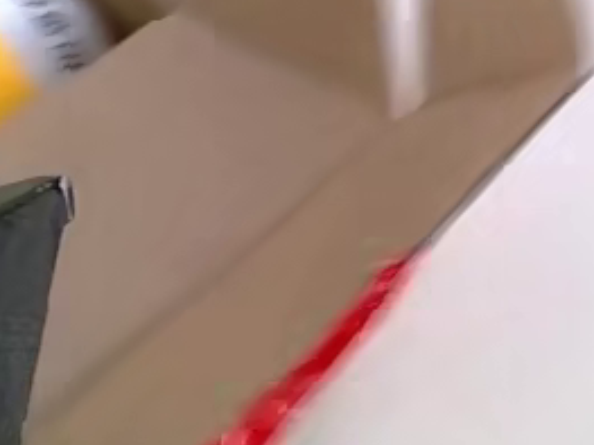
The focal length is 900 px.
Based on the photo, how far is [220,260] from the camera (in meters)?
0.222

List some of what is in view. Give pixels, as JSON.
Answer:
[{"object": "red tape", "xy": [292, 389]}]

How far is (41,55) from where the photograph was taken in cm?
26.5

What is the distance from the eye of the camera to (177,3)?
0.281 metres

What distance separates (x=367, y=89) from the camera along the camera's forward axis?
255mm

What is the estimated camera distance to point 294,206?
23.2 centimetres
